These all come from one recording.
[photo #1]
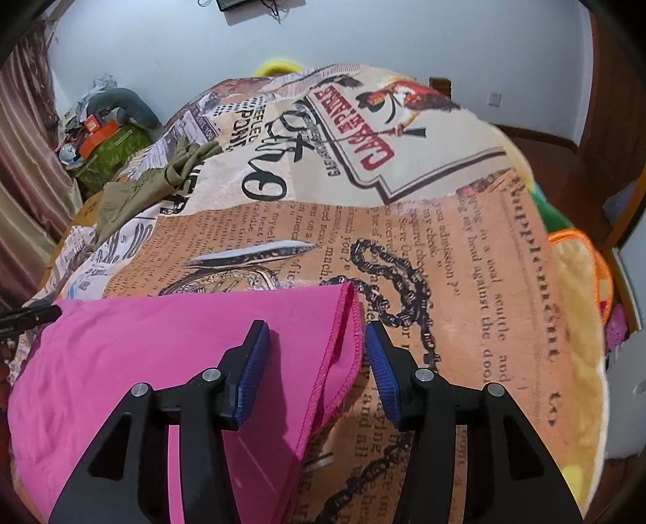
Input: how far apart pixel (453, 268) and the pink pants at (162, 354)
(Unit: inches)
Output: 8.1
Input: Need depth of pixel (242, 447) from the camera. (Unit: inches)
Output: 3.4
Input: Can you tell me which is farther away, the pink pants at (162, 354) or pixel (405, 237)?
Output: pixel (405, 237)
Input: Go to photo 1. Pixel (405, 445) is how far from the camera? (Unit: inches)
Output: 3.9
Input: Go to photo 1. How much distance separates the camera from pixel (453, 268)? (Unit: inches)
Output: 6.2
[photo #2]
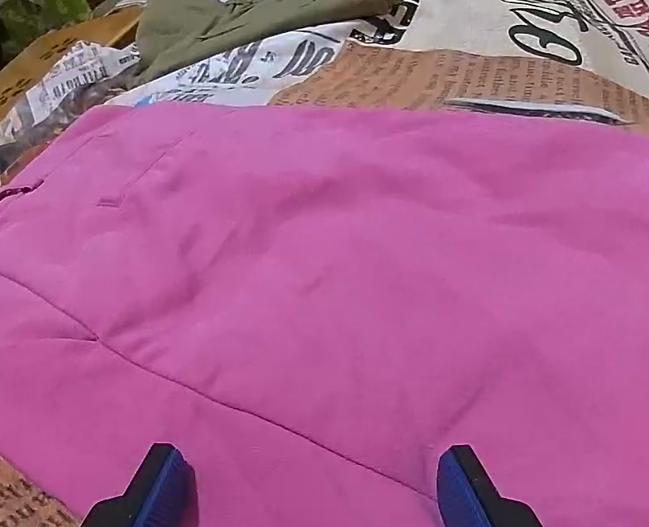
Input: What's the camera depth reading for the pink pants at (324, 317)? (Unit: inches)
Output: 5.9
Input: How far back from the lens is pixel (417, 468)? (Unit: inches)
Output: 4.5
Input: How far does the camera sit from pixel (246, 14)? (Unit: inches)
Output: 18.7
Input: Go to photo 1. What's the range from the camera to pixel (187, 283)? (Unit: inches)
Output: 7.9
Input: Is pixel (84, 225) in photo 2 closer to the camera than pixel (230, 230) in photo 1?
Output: yes
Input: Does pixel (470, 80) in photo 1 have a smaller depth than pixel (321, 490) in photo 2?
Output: no
